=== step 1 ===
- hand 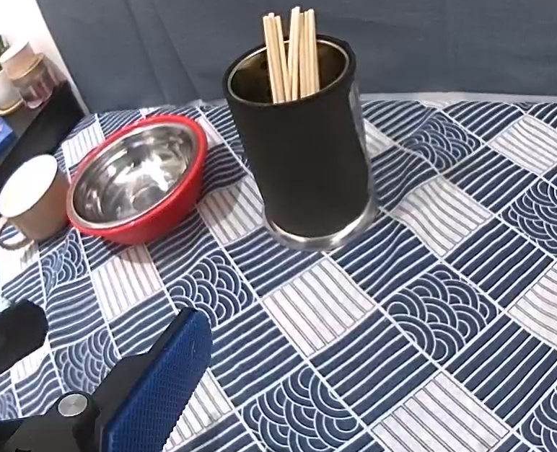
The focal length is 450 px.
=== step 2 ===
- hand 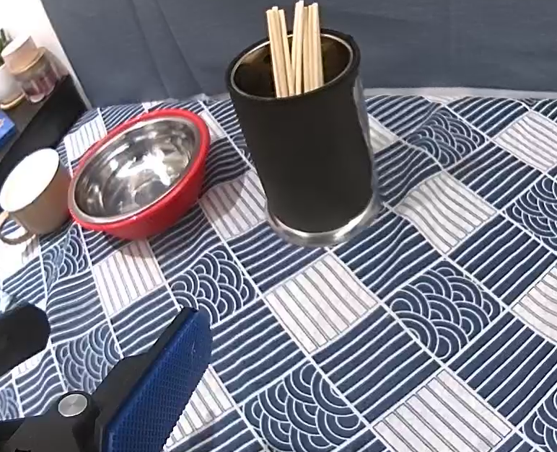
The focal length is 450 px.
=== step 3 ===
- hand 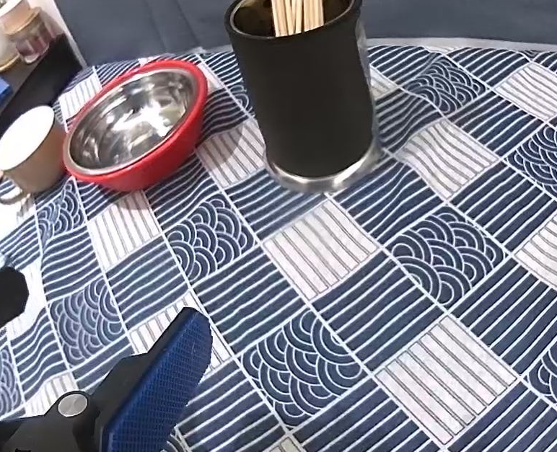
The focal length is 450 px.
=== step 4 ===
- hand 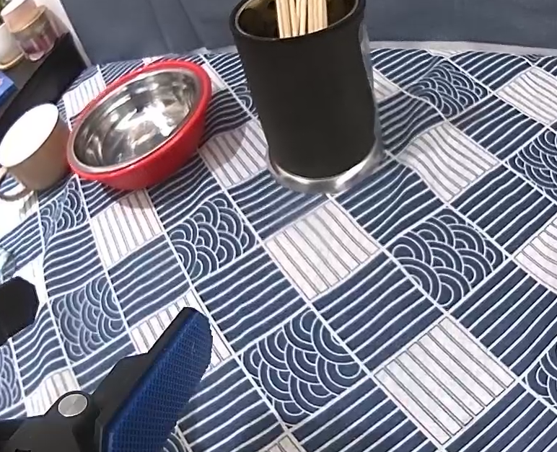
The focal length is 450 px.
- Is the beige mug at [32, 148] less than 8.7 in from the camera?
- no
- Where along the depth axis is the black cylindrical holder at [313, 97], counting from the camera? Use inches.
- 12.9 in
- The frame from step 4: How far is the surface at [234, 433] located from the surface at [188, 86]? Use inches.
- 14.0 in
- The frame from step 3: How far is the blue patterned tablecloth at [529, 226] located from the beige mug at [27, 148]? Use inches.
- 21.1 in
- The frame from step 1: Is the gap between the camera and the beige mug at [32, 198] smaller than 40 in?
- yes
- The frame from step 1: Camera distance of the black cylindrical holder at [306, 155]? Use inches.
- 13.4 in
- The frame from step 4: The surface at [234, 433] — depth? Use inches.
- 12.0 in
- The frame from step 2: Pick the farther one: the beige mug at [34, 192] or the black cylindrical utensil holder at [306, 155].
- the beige mug
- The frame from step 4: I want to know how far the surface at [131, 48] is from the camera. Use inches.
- 24.7 in
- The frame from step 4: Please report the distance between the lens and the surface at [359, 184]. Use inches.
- 15.9 in
